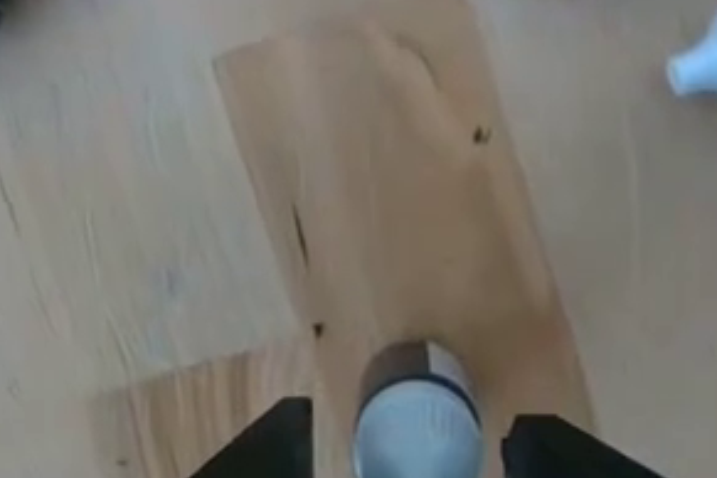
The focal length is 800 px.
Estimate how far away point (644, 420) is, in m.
0.14
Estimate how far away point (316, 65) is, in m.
0.13
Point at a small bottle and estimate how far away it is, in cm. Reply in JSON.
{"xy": [420, 427], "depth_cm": 10.8}
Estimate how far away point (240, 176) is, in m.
0.13
